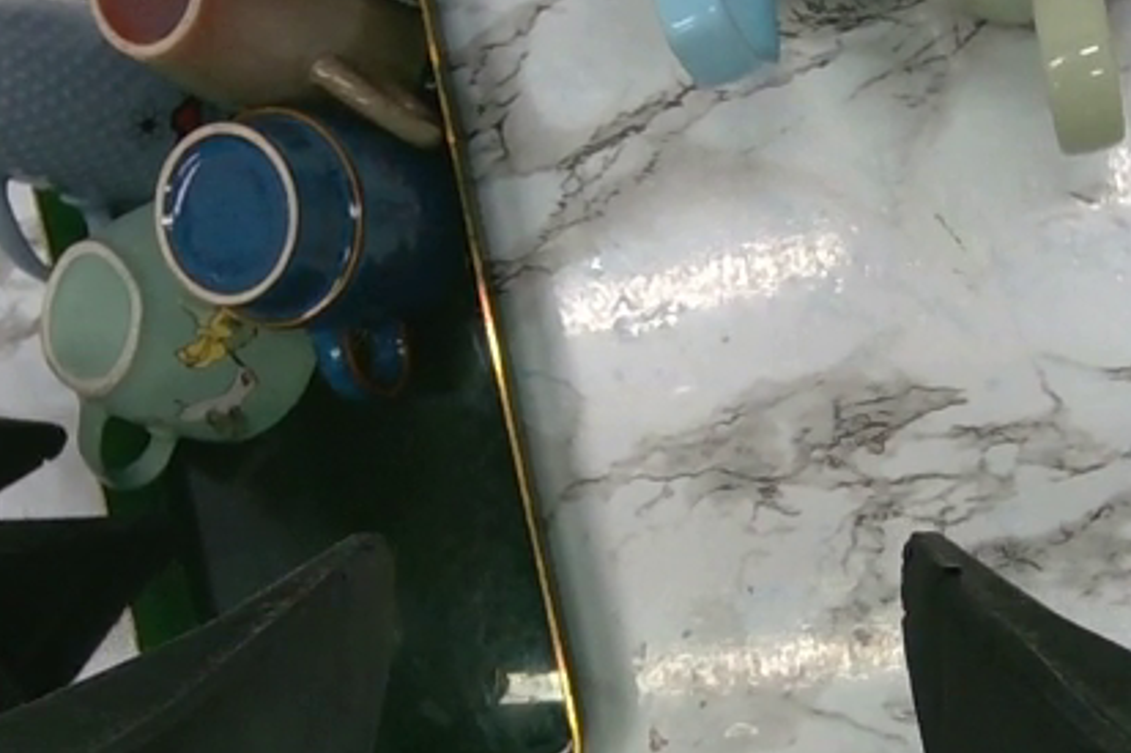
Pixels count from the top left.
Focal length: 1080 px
What's the minimum gripper opening that fits around the blue mug located at [308, 220] in mm? 91 mm
Which is nearer to us in this shot, the brown mug located at [247, 1] or the tray? the brown mug
farther from camera: the blue mug located at [308, 220] or the pale green mug located at [162, 362]? the pale green mug
